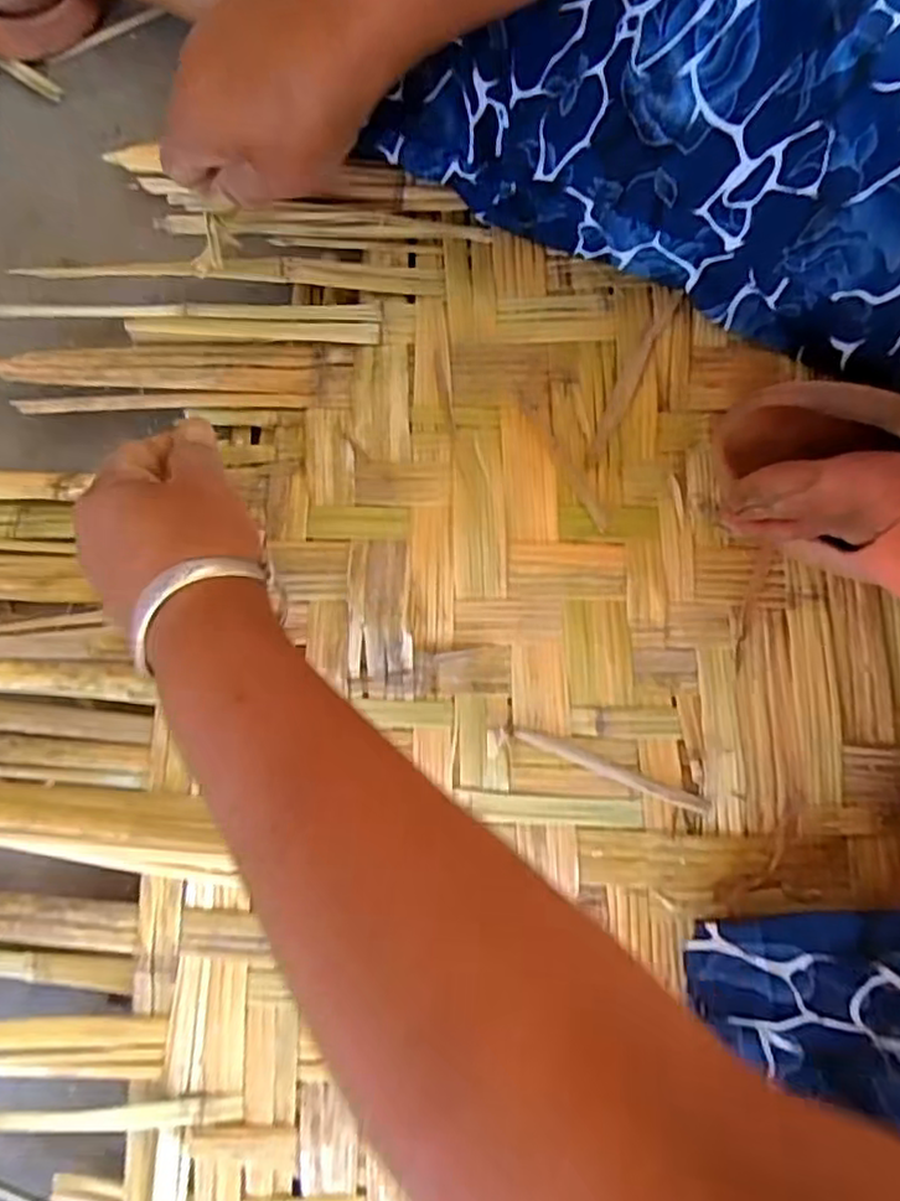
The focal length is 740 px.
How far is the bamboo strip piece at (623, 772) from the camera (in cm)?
34.3
